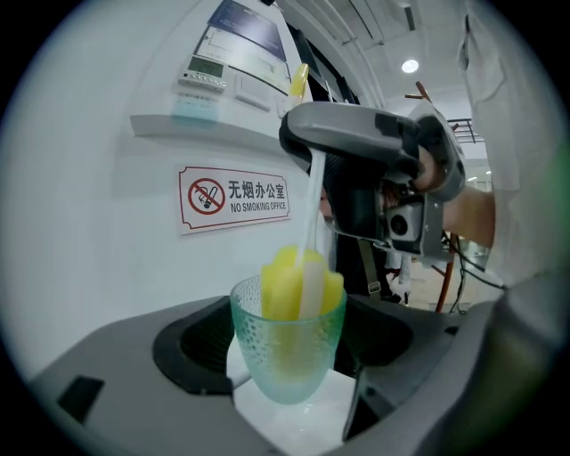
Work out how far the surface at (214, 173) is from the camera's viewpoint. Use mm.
Maybe 222 mm.
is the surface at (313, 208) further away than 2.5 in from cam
yes
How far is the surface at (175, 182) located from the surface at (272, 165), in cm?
Roughly 22.2 cm.
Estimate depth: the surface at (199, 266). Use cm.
The camera is 20.2 cm from the surface at (199, 266).
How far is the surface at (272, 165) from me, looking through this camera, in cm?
Its depth is about 32.0 cm.
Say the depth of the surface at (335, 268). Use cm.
Approximately 43.3 cm.
